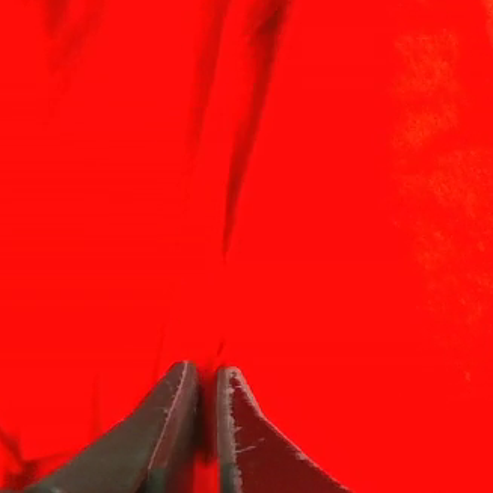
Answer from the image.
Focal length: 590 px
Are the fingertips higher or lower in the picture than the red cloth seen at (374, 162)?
Lower.
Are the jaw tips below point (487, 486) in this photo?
No.
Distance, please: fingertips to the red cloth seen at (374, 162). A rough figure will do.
Approximately 8 centimeters.
